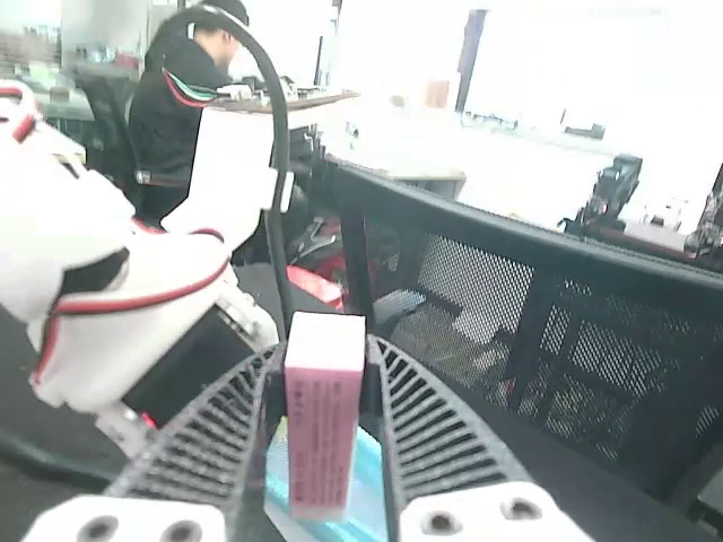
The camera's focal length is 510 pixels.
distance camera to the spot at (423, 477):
8 centimetres.
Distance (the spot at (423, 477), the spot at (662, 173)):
185 centimetres.
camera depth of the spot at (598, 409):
50 centimetres.
